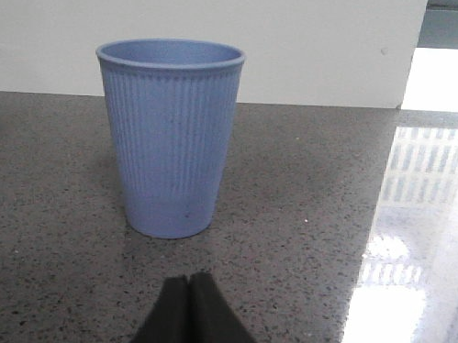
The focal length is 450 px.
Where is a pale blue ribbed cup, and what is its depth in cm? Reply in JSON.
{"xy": [170, 137], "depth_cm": 23.3}
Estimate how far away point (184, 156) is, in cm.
24.1
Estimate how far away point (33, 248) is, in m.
0.260
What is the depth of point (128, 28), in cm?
51.8
